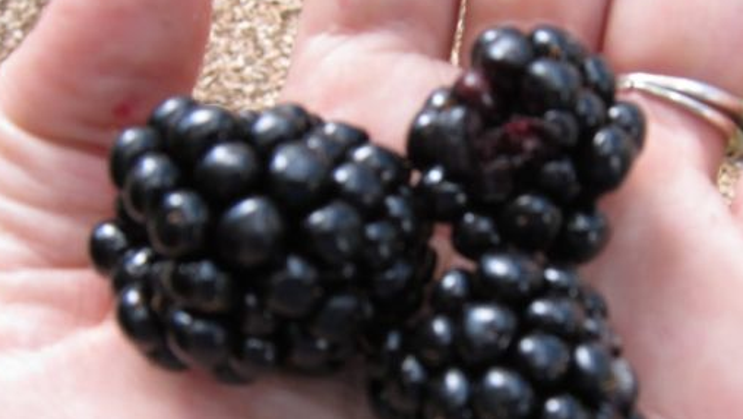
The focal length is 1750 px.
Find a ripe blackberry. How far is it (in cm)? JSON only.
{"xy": [258, 240], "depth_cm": 19.2}
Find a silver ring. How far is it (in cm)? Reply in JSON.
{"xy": [707, 107], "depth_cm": 23.8}
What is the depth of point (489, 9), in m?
0.249
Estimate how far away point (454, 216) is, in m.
0.202
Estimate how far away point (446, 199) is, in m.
0.201
